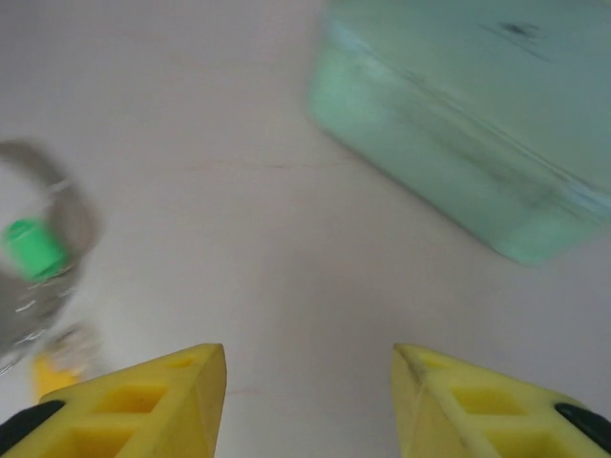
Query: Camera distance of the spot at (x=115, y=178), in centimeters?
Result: 27.1 cm
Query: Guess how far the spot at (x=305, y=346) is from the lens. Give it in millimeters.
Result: 239 mm
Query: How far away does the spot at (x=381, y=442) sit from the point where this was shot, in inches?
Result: 8.7 in
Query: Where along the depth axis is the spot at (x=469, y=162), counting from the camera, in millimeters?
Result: 252 mm
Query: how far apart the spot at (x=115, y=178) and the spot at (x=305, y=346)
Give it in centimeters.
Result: 18.0 cm
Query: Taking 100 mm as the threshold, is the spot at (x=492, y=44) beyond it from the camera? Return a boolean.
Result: true
